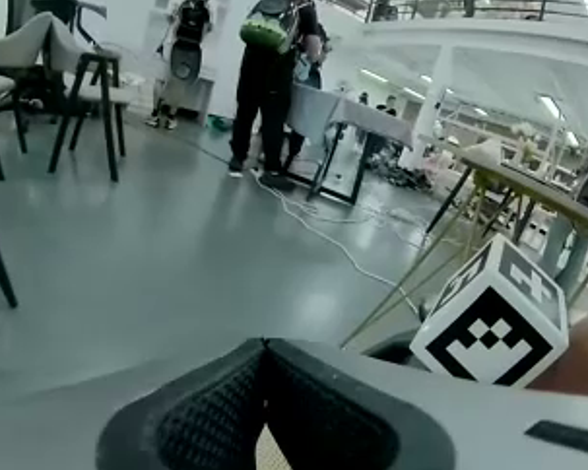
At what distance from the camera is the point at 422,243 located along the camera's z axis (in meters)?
2.177

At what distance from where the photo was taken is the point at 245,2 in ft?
10.795

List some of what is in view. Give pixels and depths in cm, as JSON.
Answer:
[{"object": "glossy grey floor", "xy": [129, 268], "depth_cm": 93.8}]

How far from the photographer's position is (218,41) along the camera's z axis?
11.123 feet

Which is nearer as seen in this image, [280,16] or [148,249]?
[148,249]

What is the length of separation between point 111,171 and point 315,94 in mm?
1410

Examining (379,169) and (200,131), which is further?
(379,169)

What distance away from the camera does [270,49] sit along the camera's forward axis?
1769mm

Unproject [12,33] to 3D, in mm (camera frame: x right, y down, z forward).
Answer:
(-1194, -831, 741)

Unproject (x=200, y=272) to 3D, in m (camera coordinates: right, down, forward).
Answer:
(-0.347, 0.147, 1.072)

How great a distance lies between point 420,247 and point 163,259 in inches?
69.08

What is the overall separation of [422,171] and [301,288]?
445.6 centimetres

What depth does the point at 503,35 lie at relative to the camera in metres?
3.459

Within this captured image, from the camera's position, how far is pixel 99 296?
787 millimetres

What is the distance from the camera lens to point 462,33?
13.156ft

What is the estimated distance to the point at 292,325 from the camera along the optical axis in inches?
39.50

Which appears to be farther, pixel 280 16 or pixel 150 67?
pixel 150 67

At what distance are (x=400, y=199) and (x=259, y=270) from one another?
102.85 inches
